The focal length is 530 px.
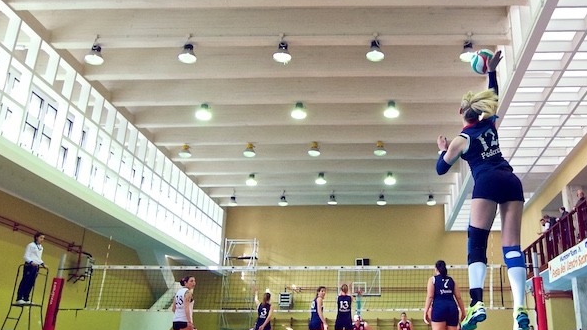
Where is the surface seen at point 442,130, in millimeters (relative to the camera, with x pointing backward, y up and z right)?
(-16424, 1073, 4753)

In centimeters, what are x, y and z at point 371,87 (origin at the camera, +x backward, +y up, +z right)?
(-1457, 210, 220)

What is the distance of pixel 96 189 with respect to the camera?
15371mm

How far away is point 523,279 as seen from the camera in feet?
11.9

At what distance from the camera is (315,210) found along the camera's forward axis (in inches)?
961

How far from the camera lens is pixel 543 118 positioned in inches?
581

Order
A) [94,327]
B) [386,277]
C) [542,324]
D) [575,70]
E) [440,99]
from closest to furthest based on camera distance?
1. [542,324]
2. [575,70]
3. [440,99]
4. [94,327]
5. [386,277]

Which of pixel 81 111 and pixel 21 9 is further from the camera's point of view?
pixel 81 111

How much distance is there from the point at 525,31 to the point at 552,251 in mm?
8155

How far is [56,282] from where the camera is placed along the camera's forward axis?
10052mm

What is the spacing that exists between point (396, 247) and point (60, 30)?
15.6 m

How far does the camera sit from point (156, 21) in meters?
12.8

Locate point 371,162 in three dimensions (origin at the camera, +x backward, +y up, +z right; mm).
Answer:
(-19614, 64, 2975)

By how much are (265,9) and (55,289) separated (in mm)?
7152

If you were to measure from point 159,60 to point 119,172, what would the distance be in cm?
400

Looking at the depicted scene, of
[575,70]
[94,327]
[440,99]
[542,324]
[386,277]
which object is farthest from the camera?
[386,277]

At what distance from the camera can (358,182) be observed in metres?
21.3

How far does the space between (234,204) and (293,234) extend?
309cm

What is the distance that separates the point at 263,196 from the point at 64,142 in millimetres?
10678

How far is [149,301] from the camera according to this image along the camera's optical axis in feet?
66.1

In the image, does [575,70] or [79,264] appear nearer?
[575,70]

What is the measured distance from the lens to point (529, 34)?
965 centimetres

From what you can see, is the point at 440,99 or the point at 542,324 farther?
the point at 440,99
